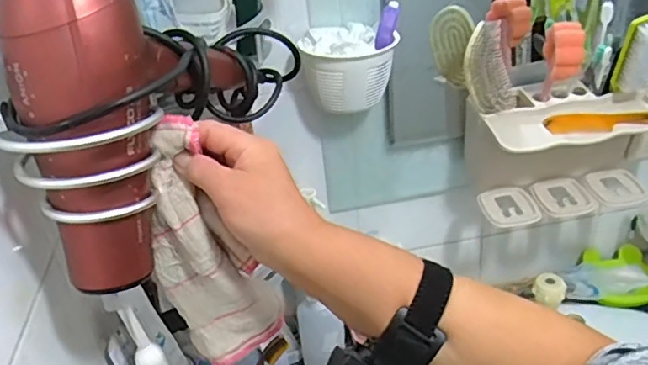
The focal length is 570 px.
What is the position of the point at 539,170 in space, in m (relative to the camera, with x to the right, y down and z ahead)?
(0.302, -0.017, 0.804)

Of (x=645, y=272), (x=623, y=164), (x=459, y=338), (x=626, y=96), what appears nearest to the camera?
(x=459, y=338)

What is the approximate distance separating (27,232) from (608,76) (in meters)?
0.679

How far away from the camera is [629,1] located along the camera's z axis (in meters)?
1.030

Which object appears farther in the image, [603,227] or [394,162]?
[603,227]

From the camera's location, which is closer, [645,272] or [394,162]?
[394,162]

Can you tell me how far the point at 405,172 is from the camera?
833mm

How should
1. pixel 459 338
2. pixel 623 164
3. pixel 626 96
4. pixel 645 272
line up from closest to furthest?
pixel 459 338 < pixel 626 96 < pixel 623 164 < pixel 645 272

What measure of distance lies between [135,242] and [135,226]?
0.011 metres

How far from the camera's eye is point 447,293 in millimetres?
375

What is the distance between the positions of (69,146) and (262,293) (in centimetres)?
19.5

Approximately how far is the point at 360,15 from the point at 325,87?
10.7 cm

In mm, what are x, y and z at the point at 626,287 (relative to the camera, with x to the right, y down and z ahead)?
(471, 163, 895)

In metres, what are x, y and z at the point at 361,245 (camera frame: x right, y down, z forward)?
(0.025, 0.042, 0.378)

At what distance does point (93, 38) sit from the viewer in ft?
1.074

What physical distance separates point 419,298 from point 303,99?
16.40 inches

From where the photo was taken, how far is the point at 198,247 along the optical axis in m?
0.414

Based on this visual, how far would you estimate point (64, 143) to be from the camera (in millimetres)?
335

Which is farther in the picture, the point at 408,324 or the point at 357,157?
the point at 357,157

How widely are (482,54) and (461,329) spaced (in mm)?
421

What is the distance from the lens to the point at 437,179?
33.35 inches

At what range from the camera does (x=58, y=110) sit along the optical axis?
1.099ft

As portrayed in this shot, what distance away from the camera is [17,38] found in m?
0.323
